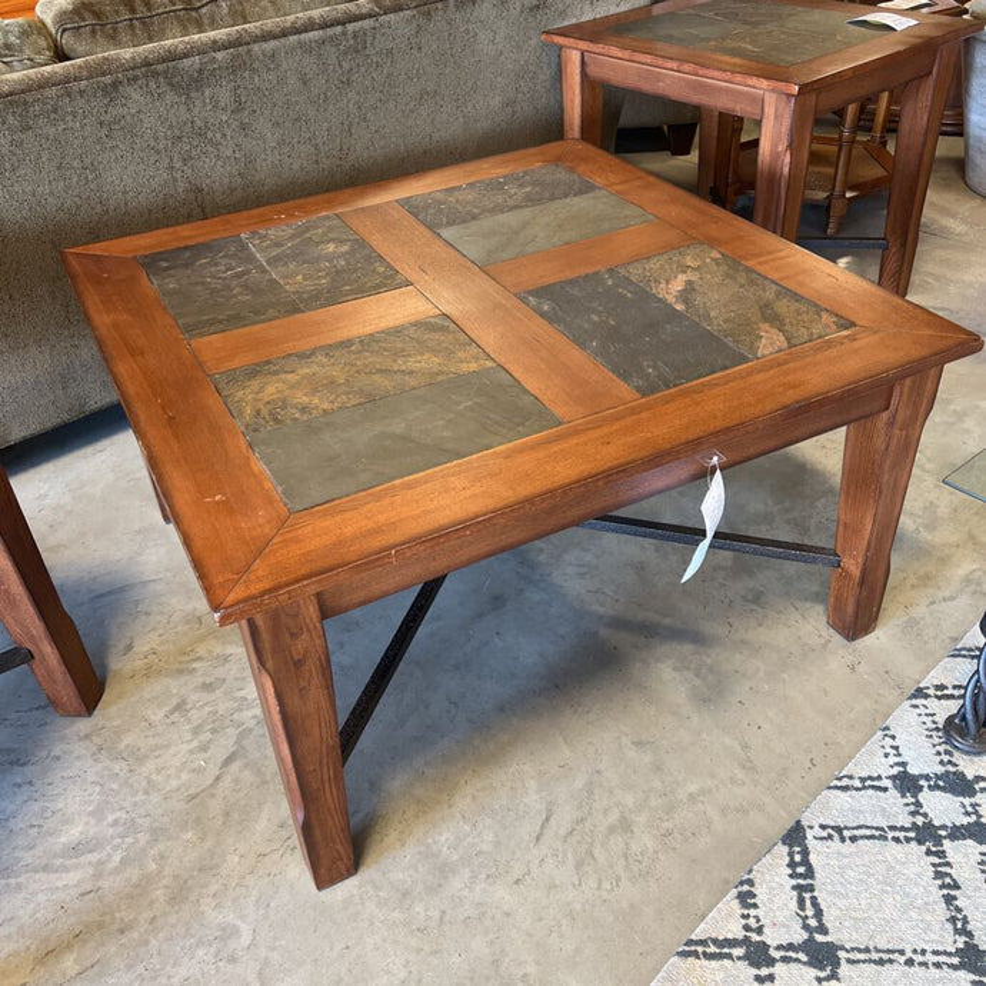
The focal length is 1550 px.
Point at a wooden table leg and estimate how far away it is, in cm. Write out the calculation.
Location: (303, 732)
Edge pixels: (280, 609), (332, 883)
Apparent size = √((332 − 280)² + (883 − 609)²) = 279 px
True size ≈ 30.9 cm
Depth = focal length × true size ÷ apparent size = 1550 × 30.9 ÷ 279 = 171.7 cm
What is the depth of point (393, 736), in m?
2.06
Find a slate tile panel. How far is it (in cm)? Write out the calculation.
Location: (396, 435)
Edge pixels: (267, 469), (536, 400)
Apparent size = √((536 − 267)² + (469 − 400)²) = 278 px
True size ≈ 31.1 cm
Depth = focal length × true size ÷ apparent size = 1550 × 31.1 ÷ 278 = 173.4 cm
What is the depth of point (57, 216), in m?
2.40
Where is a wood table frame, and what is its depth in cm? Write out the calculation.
Location: (508, 477)
Edge pixels: (165, 499), (979, 342)
Apparent size = √((979 − 165)² + (499 − 342)²) = 829 px
True size ≈ 95.8 cm
Depth = focal length × true size ÷ apparent size = 1550 × 95.8 ÷ 829 = 179.1 cm
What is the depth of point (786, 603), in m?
2.25
